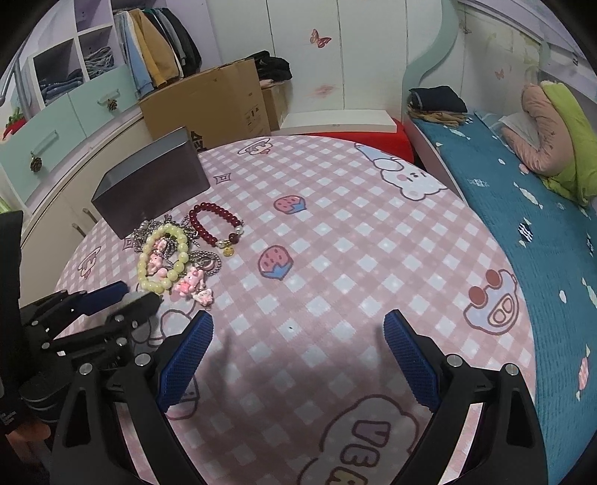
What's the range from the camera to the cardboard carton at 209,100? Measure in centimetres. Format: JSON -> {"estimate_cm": 65.5}
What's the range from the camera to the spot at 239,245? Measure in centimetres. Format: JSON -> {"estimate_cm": 19.2}
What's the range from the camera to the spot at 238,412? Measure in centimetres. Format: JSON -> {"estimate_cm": 10.9}
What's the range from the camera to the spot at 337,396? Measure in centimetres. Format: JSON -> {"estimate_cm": 11.0}
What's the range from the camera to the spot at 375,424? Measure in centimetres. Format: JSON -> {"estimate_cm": 9.5}
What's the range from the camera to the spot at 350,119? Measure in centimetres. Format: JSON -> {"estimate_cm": 112.6}
